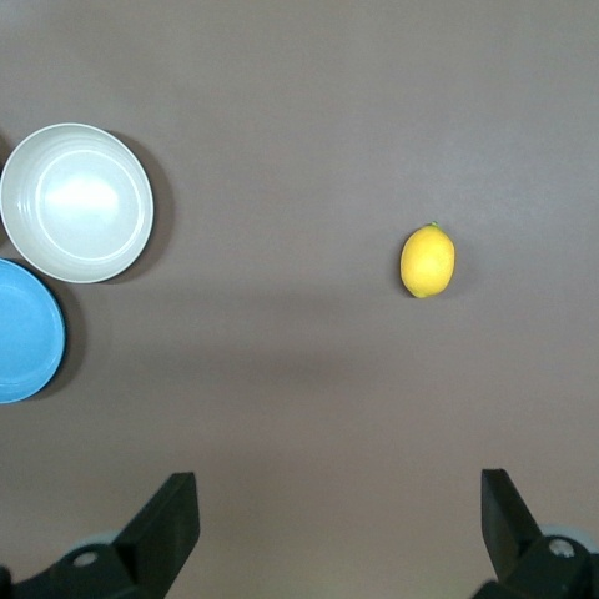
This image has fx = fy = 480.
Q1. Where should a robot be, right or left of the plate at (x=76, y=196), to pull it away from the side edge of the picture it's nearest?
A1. right

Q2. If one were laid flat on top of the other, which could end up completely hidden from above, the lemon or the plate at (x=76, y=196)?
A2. the lemon

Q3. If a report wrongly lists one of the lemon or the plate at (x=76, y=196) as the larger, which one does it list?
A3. the lemon

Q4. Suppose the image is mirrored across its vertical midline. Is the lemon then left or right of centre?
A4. left

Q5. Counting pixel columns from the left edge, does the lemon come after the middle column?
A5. yes

